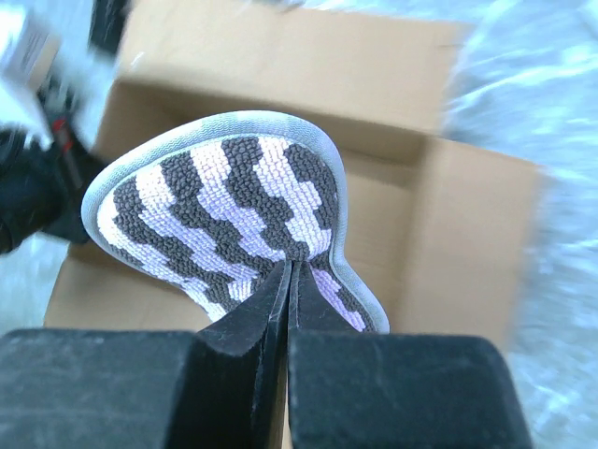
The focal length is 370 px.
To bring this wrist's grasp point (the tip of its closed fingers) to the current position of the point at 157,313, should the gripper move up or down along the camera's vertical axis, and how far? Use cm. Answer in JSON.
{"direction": "down", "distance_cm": 5.2}

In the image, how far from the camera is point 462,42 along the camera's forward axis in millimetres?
398

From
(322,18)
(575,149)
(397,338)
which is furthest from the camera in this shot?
(575,149)

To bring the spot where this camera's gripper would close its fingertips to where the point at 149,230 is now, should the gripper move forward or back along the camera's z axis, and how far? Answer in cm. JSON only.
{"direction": "back", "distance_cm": 2.7}

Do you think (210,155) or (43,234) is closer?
(210,155)

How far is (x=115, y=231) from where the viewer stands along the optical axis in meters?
0.121

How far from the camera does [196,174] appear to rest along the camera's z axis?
0.113m

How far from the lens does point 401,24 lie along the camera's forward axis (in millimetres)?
295

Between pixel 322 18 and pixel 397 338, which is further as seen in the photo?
pixel 322 18

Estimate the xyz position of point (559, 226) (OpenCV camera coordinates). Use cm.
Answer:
(24.0, 0.4, 34.5)

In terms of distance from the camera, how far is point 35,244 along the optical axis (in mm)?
432

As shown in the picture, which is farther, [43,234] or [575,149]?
[575,149]

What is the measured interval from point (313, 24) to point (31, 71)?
0.679 ft

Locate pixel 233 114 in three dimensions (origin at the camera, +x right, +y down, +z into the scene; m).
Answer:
(-0.022, -0.032, 0.111)

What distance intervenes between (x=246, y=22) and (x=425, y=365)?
344 mm

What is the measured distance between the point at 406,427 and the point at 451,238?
24.8cm

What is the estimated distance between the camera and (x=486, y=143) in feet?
1.220

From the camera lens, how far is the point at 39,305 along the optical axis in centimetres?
41.6

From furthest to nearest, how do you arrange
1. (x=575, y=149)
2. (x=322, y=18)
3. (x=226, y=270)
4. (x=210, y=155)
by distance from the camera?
(x=575, y=149) > (x=322, y=18) > (x=226, y=270) > (x=210, y=155)

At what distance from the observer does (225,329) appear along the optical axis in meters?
0.081

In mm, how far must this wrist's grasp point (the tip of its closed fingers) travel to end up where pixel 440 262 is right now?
145

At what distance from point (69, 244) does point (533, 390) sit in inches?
16.33

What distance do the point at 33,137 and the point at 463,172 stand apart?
11.44 inches

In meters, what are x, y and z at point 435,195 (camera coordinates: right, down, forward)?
(0.094, -0.019, 0.265)

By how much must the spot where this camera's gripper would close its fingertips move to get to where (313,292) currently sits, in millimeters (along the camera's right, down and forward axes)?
(7, 2, -40)

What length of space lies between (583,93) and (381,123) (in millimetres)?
241

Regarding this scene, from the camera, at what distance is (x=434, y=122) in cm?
27.8
